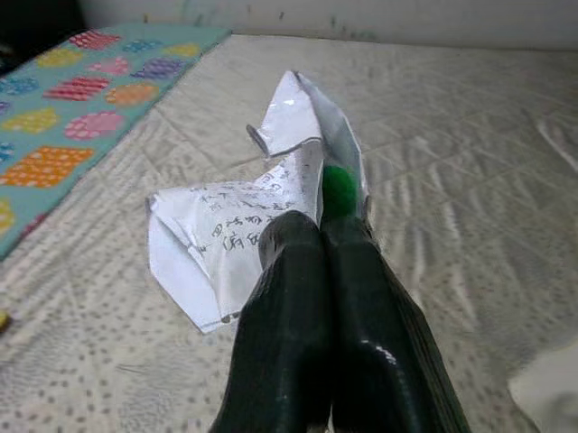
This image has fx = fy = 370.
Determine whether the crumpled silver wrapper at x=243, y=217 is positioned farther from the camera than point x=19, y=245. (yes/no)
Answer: no
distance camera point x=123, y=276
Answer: 20 inches
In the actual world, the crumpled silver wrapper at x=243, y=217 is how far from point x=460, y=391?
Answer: 14 inches
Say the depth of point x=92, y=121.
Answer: 33 inches
